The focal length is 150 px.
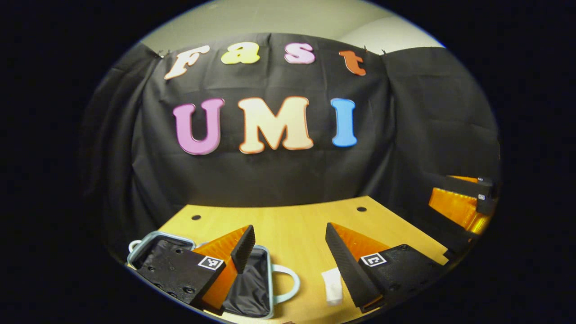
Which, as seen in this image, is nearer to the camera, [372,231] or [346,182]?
[372,231]

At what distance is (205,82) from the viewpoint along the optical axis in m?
0.591

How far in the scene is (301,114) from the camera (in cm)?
69.3

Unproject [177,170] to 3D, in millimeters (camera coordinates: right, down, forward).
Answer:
(-650, 41, 663)

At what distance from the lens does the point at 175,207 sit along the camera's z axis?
28.46 inches

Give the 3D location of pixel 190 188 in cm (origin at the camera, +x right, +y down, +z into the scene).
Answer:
(-57.9, 16.2, 70.1)

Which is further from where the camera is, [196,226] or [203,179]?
[203,179]

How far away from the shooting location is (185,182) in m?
0.687

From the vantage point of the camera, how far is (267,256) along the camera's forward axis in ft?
1.017

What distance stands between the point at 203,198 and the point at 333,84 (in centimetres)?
107.2

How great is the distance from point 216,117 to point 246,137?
20.4 cm

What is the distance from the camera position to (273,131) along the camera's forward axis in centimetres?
69.0

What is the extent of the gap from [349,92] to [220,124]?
762mm

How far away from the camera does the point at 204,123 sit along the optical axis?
63.4 cm

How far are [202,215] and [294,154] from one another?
1.968 feet

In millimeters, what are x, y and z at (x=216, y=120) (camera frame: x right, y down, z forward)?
(-363, -254, 635)

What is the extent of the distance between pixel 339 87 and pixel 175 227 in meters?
1.211

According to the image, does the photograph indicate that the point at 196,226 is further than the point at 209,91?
No

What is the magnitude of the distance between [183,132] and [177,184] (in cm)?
35.9

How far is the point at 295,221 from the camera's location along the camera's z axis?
0.580 metres

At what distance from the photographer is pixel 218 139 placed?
2.157ft
